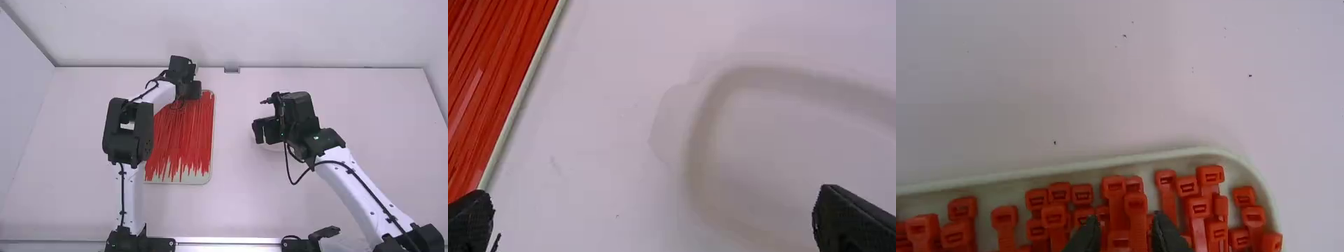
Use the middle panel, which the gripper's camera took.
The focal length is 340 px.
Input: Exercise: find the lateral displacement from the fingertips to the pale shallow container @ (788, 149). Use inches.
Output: right 4.4 in
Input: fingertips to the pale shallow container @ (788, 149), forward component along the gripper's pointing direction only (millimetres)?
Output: 155 mm
